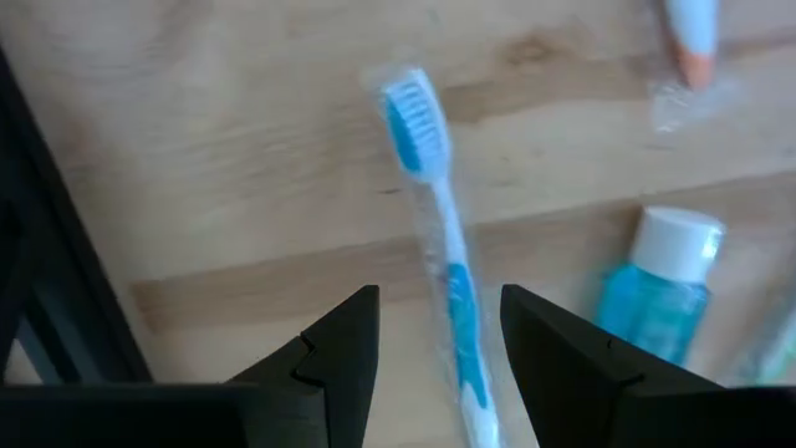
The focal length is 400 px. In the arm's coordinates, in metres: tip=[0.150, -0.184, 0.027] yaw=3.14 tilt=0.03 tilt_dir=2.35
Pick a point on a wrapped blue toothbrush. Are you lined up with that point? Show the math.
Wrapped blue toothbrush: pixel (438, 254)
Going straight down, the gripper lands at: (427, 241)
Gap right in the picture ≈ 0.004 m
Gap up in the picture ≈ -0.005 m
Picture right, in the arm's axes = (cos(yaw), sin(yaw)) = (cos(3.14), sin(3.14)) = (-1.000, 0.002)
Picture up, in the arm's axes = (-sin(yaw), cos(yaw)) = (-0.002, -1.000)
Move = gap right * picture right + gap up * picture up = 0.004 * (-1.000, 0.002) + (-0.005) * (-0.002, -1.000) = (-0.004, 0.005) m
Target = tip + move = (0.150, -0.184) + (-0.004, 0.005) = (0.146, -0.179) m
Length of the move = sqrt((-0.004)^2 + 0.005^2) = 0.006 m
Lined up (within 0.02 m)? 0.006 < 0.02, so yes
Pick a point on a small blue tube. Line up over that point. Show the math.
Small blue tube: pixel (653, 280)
Going straight down, the gripper lands at: (427, 241)
Gap right in the picture ≈ 0.076 m
Gap up in the picture ≈ -0.009 m
Picture right, in the arm's axes = (cos(yaw), sin(yaw)) = (cos(3.14), sin(3.14)) = (-1.000, 0.002)
Picture up, in the arm's axes = (-sin(yaw), cos(yaw)) = (-0.002, -1.000)
Move = gap right * picture right + gap up * picture up = 0.076 * (-1.000, 0.002) + (-0.009) * (-0.002, -1.000) = (-0.076, 0.009) m
Target = tip + move = (0.150, -0.184) + (-0.076, 0.009) = (0.074, -0.175) m
Length of the move = sqrt((-0.076)^2 + 0.009^2) = 0.077 m
Already lined up (within 0.02 m)? 0.077 >= 0.02, so no
